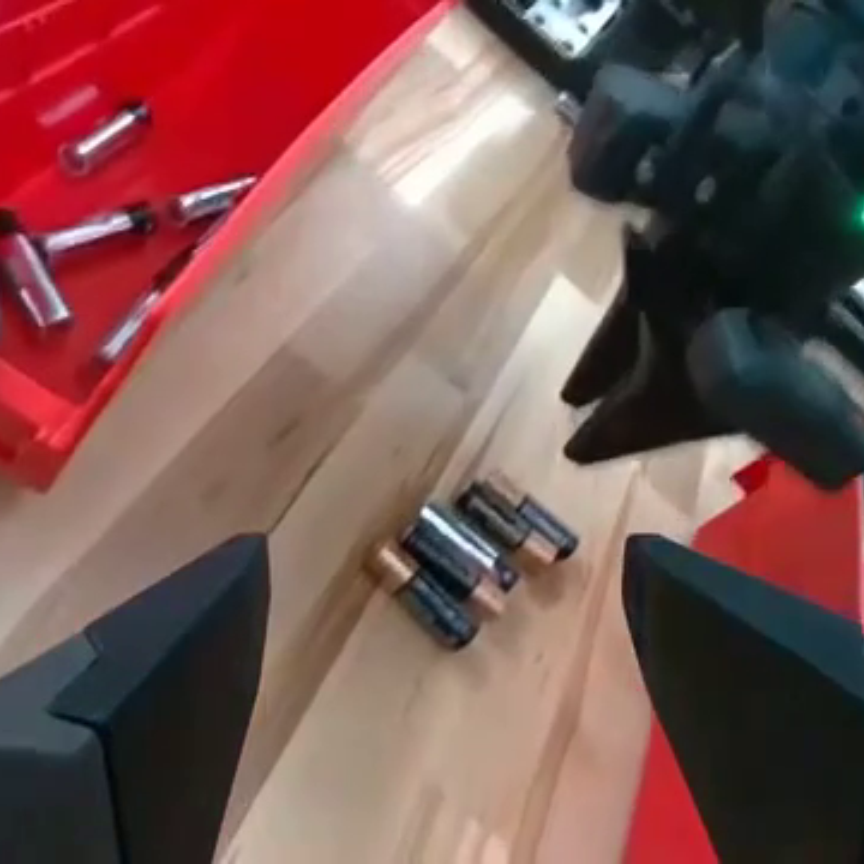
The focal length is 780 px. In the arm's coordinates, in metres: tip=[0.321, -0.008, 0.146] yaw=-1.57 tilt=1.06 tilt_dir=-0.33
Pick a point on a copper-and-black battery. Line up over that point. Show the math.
Copper-and-black battery: pixel (394, 567)
Spot straight below the gripper: (147, 785)
Offset right in the picture ~ 0.075 m
Offset up in the picture ~ 0.082 m
Picture right, in the arm's axes = (cos(yaw), sin(yaw)) = (cos(-1.57), sin(-1.57)) = (0.001, -1.000)
Picture up, in the arm's axes = (-sin(yaw), cos(yaw)) = (1.000, 0.001)
Move = offset right * picture right + offset up * picture up = 0.075 * (0.001, -1.000) + 0.082 * (1.000, 0.001) = (0.082, -0.075) m
Target = tip + move = (0.321, -0.008) + (0.082, -0.075) = (0.403, -0.083) m
Length of the move = sqrt(0.082**2 + (-0.075)**2) = 0.111 m
Lined up before the move (within 0.02 m)? 0.111 >= 0.02, so no
